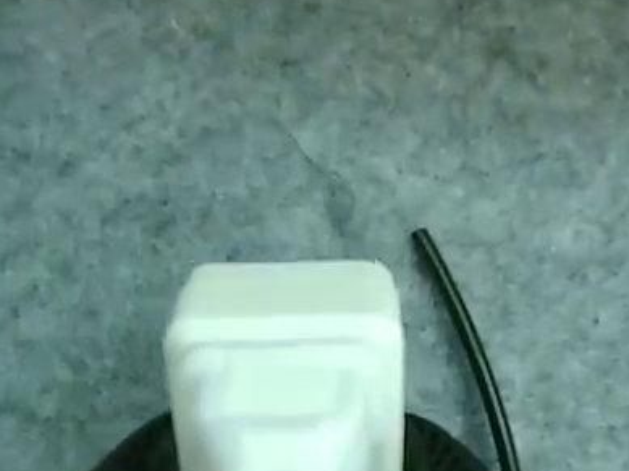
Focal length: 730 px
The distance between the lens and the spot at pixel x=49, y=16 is 14.6 cm.
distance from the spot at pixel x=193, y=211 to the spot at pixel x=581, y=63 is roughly 8.7 cm
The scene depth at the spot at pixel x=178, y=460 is 10.6 cm.
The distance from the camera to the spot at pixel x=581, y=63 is 15.8 cm.
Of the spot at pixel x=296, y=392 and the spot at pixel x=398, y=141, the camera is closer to the spot at pixel x=296, y=392.
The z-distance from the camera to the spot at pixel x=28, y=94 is 14.2 cm.
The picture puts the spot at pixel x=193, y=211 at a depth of 14.1 cm.
